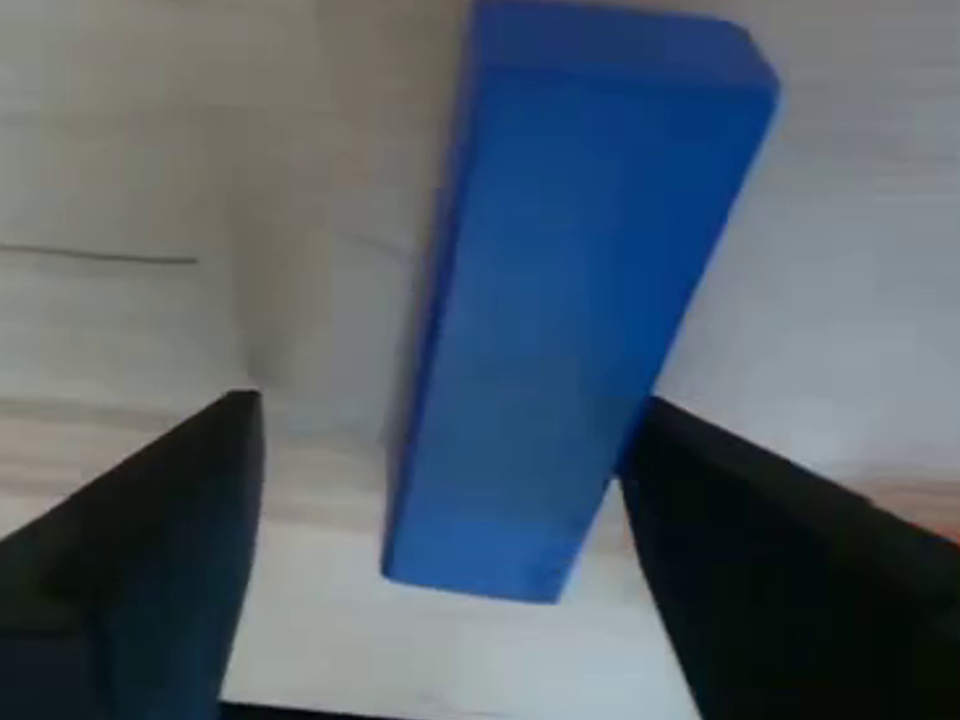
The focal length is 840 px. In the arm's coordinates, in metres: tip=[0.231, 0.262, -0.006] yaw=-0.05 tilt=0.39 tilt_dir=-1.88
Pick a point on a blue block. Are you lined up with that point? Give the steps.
Blue block: at (577, 296)
Spot straight below the gripper: (451, 416)
Error right in the picture: about 0.009 m
Error up in the picture: about 0.037 m
Picture right, in the arm's axes = (cos(yaw), sin(yaw)) = (cos(-0.05), sin(-0.05)) = (0.999, -0.050)
Picture up, in the arm's axes = (-sin(yaw), cos(yaw)) = (0.050, 0.999)
Move = error right * picture right + error up * picture up = 0.009 * (0.999, -0.050) + 0.037 * (0.050, 0.999) = (0.011, 0.037) m
Goal = tip + move = (0.231, 0.262) + (0.011, 0.037) = (0.242, 0.299) m
Distance to move = sqrt(0.011^2 + 0.037^2) = 0.039 m
Lined up (within 0.02 m)? 0.039 >= 0.02, so no
